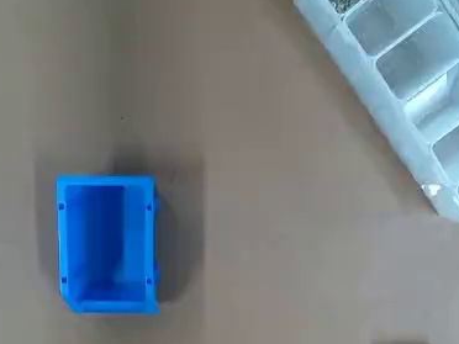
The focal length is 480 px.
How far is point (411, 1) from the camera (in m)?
0.528
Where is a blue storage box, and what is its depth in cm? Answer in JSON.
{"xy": [105, 212], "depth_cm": 63.3}
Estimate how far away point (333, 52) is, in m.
0.578
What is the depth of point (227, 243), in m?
0.636
